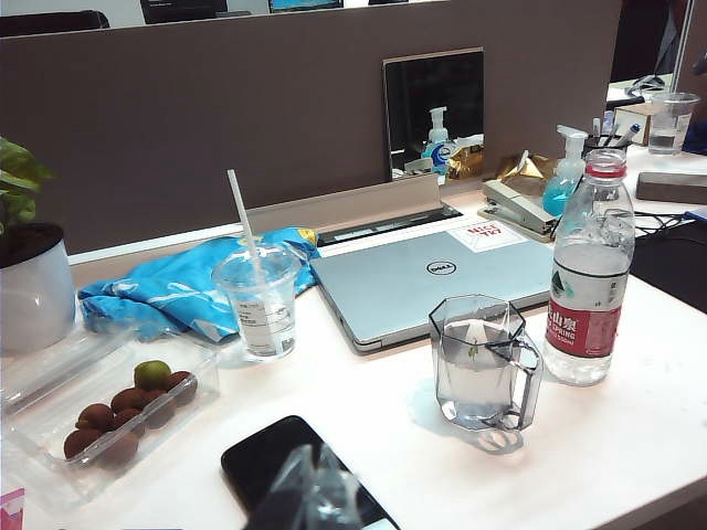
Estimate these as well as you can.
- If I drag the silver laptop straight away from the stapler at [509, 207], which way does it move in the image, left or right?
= left
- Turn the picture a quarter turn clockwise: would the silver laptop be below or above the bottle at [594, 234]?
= above
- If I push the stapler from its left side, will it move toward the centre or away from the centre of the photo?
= away from the centre
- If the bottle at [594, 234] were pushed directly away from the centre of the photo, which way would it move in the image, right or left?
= right
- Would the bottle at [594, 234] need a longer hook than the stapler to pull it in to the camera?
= no
